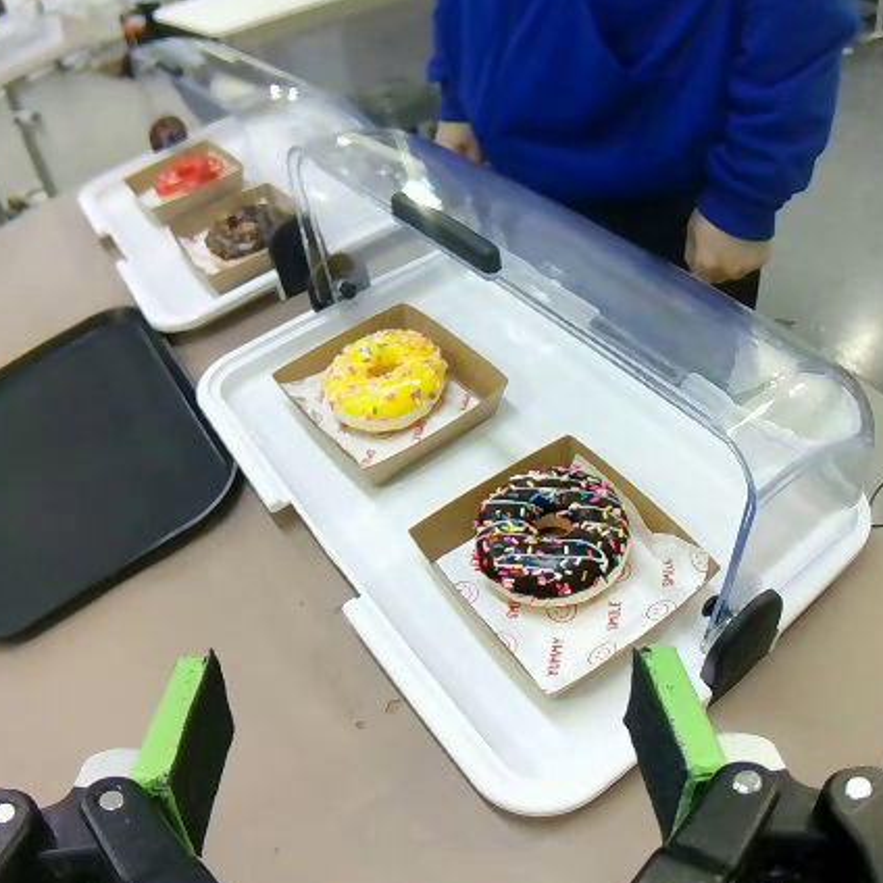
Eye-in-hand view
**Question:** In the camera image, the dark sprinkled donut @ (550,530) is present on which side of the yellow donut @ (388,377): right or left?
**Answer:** right

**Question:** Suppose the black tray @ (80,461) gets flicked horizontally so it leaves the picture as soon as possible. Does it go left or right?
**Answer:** left

